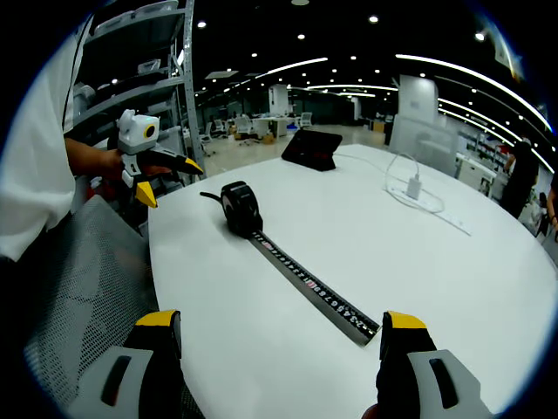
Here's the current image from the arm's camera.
| depth to the spot at pixel (190, 283) | 234mm. |
| nearest to cam (the spot at pixel (398, 177)|the spot at pixel (317, 252)) | The spot at pixel (317, 252). |
| sensor-to-spot at pixel (220, 275) distance | 247mm. |
| the spot at pixel (256, 123) range from camera | 4359mm. |
| the spot at pixel (239, 147) z-depth | 4042mm. |
